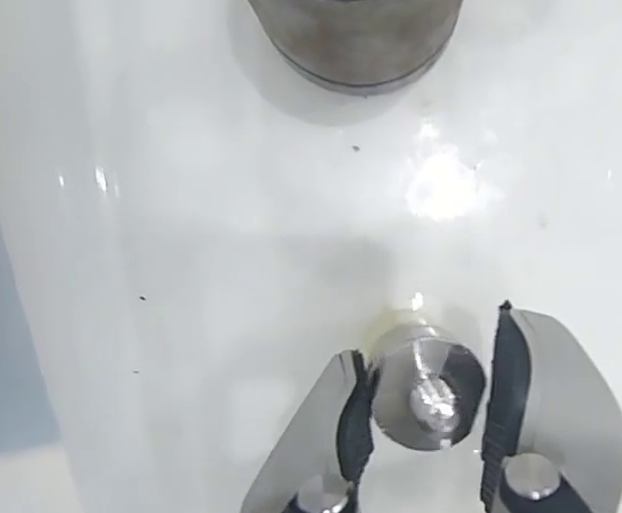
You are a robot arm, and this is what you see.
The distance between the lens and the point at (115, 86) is 16.1 centimetres.
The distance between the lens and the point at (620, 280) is 14.2 centimetres.
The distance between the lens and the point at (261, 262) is 15.8 centimetres.
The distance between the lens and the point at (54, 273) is 16.6 centimetres.
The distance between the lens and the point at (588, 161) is 14.3 centimetres.
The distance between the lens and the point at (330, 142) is 15.4 centimetres.
